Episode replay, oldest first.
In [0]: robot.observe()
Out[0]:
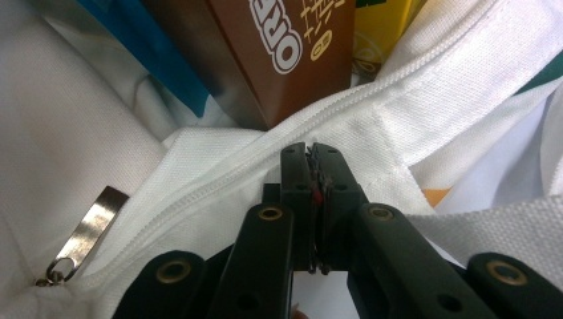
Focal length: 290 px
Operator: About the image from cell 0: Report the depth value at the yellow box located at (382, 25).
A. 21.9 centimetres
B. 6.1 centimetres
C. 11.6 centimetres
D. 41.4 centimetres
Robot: C
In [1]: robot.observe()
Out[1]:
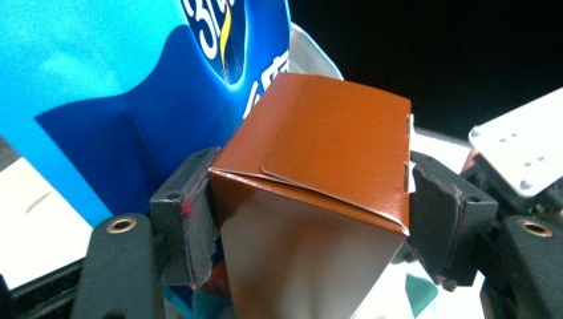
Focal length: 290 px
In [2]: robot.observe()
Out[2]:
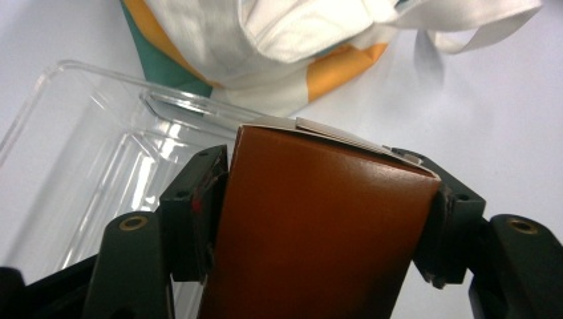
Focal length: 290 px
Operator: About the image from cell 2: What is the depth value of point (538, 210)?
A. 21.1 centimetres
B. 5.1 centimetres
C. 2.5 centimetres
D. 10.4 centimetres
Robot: A
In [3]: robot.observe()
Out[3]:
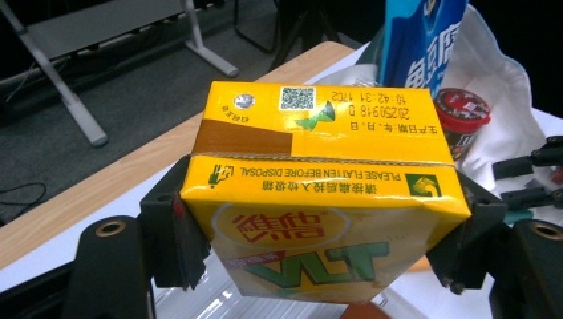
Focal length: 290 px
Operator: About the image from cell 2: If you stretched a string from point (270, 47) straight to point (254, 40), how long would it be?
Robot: 1.7 centimetres
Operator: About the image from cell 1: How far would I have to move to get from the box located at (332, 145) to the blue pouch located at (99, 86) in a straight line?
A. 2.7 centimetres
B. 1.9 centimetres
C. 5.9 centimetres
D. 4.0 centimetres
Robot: C
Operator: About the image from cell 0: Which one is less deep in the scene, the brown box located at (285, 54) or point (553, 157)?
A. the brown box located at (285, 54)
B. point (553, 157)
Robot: A
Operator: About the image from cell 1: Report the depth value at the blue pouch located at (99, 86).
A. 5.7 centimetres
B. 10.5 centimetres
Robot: A
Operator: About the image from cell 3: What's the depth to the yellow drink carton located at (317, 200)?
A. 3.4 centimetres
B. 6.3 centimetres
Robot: B
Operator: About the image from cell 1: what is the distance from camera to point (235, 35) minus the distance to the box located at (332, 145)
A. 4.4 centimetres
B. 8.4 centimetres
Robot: A
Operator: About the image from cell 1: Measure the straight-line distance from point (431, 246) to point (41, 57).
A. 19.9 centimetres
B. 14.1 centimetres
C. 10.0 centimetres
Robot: C
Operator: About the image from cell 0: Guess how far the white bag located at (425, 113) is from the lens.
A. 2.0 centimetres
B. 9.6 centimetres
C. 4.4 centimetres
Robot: B
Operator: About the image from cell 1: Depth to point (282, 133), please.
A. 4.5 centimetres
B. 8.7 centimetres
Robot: B
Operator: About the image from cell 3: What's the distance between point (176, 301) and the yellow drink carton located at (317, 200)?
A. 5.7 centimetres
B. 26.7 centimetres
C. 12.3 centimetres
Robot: B
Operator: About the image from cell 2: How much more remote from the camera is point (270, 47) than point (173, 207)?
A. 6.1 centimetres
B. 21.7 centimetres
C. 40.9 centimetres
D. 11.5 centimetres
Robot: A
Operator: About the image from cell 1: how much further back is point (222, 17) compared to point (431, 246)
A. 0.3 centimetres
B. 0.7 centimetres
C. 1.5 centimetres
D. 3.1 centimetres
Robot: D
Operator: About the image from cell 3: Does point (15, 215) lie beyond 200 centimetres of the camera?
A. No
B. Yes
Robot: A
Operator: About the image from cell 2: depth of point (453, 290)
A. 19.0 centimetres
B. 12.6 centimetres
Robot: A
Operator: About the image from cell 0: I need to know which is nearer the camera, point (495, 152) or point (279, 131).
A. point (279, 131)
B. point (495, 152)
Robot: A
